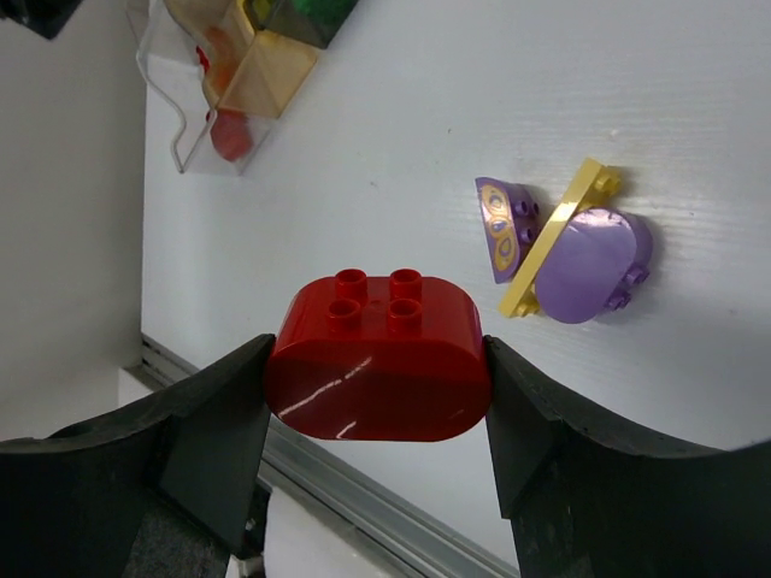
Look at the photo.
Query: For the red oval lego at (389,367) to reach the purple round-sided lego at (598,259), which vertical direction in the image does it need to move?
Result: up
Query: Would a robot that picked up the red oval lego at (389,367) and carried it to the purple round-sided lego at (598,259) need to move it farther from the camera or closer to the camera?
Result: farther
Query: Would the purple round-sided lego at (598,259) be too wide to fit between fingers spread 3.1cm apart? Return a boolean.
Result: true
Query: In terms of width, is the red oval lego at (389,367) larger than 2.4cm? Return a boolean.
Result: true
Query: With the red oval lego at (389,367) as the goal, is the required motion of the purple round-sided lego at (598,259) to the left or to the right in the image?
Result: left
